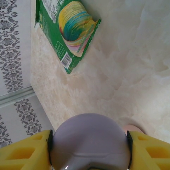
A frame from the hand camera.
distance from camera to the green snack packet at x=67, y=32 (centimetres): 21.4
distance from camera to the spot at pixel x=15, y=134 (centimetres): 61.6
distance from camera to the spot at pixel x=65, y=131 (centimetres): 7.8
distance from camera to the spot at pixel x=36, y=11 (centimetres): 28.1
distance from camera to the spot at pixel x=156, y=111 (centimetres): 16.5
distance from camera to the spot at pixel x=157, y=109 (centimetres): 16.3
